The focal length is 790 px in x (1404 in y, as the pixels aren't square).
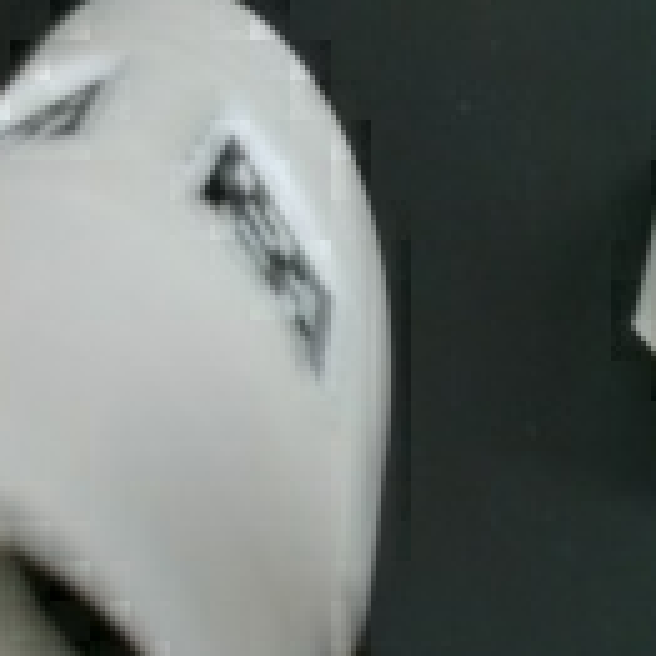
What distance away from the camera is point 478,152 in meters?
0.154

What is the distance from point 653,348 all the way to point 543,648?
4.1cm

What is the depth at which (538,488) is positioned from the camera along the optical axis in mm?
164

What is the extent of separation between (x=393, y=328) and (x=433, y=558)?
0.029 meters

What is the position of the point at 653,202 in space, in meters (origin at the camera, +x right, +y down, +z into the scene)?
(0.061, -0.013, 0.155)

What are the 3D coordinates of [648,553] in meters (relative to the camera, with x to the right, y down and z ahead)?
(0.064, 0.025, 0.166)

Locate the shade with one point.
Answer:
[117,413]

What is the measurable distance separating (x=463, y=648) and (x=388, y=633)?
0.051 feet

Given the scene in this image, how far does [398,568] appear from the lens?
0.545ft

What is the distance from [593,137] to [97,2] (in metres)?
0.095

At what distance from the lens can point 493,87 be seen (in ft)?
0.499

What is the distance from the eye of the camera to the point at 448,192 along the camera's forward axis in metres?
0.155

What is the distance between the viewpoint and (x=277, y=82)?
14.0cm

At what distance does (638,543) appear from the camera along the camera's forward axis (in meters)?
0.165

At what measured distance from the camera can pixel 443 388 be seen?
6.32 inches
